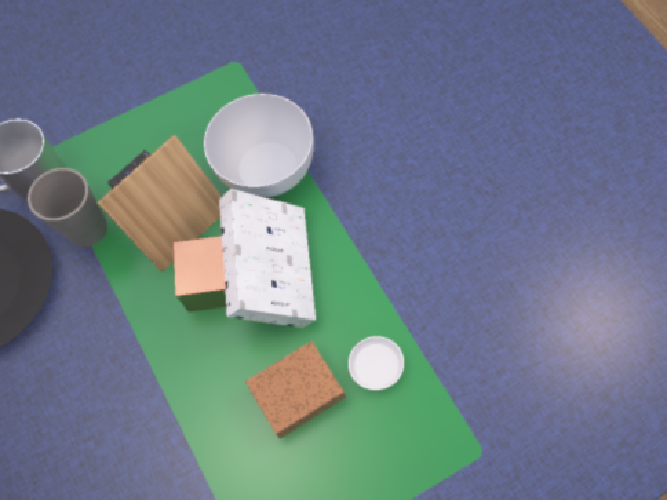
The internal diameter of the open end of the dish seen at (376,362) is 63 millimetres.
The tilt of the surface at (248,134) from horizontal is 52°.
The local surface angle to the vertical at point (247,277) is 48°.
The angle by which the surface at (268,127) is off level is 55°.
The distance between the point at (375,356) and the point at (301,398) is 105 millimetres.
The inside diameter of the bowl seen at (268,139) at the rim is 133 millimetres.
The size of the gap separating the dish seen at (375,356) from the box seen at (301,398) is 18 millimetres.
